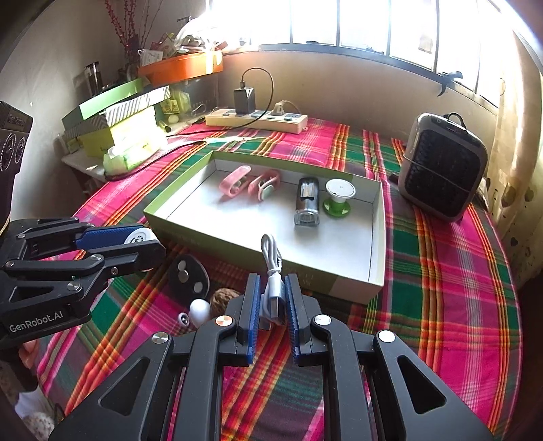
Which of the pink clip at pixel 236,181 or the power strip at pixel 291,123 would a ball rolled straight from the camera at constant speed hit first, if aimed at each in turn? the pink clip
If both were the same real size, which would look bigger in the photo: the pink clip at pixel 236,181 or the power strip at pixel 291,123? the pink clip
